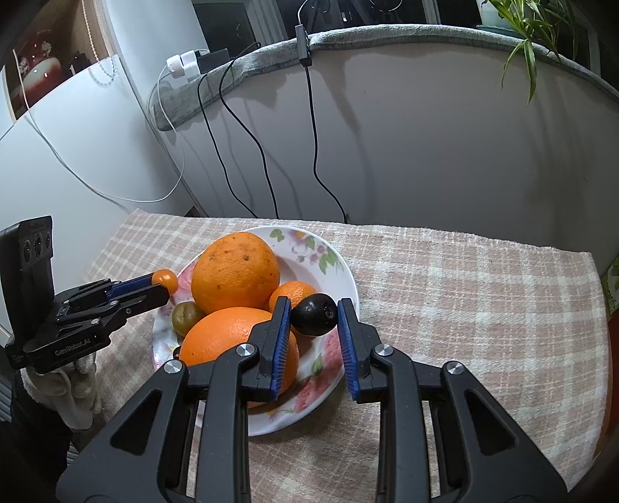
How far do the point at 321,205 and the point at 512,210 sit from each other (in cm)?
37.8

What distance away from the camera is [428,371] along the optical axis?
0.07m

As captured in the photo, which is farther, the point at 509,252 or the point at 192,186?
the point at 192,186

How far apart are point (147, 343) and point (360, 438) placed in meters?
0.23

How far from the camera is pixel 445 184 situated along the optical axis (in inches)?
13.34

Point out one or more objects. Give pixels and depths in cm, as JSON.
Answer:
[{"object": "greenish fruit", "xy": [185, 317], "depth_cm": 16.5}, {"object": "dark plum", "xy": [313, 314], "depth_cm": 11.0}, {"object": "small orange", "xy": [293, 290], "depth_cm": 15.7}]

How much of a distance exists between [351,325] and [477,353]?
115 mm

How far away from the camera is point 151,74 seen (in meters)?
0.39

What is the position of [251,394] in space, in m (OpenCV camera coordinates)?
(-0.019, 0.049, 0.065)

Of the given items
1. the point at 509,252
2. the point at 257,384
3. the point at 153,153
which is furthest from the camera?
the point at 153,153

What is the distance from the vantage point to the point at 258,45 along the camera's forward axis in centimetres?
30.2

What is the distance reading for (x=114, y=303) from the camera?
0.420 feet

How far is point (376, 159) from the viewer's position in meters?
0.36

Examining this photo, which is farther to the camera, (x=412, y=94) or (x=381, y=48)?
(x=412, y=94)

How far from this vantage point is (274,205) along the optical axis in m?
0.54

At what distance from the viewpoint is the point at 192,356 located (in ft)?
0.36

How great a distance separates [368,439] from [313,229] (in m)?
0.20

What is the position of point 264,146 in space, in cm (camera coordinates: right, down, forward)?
(-8.9, -18.6, 41.9)
